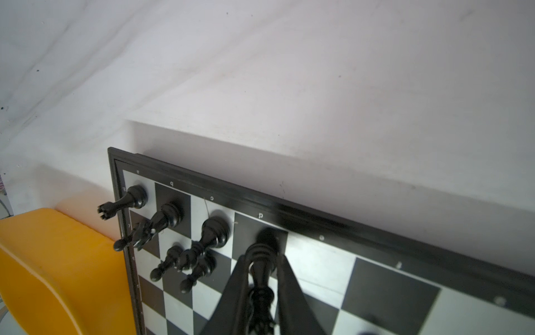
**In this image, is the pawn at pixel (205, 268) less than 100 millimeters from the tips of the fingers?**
Yes

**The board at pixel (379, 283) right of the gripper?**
Yes

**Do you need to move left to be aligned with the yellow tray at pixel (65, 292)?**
Yes

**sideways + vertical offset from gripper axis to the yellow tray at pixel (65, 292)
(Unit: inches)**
left 6.7; down 3.4

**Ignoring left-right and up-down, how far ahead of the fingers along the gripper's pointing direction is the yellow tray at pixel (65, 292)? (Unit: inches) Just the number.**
1.5

